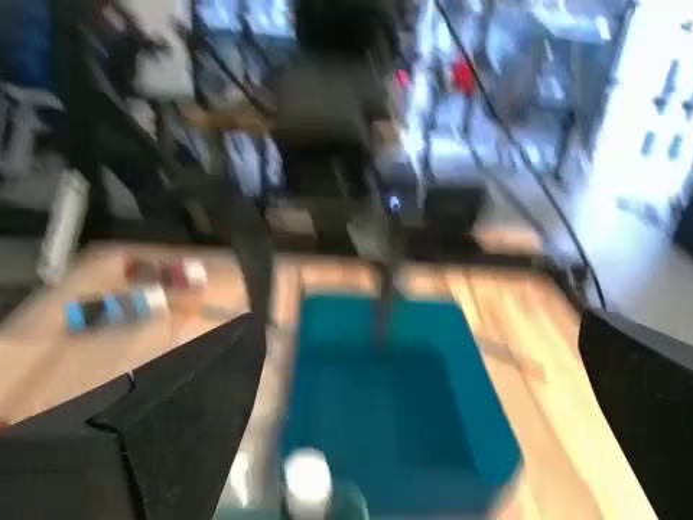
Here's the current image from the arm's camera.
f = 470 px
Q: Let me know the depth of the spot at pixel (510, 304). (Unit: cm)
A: That's 68.5 cm.
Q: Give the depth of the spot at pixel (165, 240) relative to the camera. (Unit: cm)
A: 74.0 cm or so.
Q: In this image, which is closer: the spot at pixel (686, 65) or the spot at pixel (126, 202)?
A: The spot at pixel (126, 202) is in front.
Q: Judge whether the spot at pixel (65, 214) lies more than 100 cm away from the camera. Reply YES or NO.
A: NO
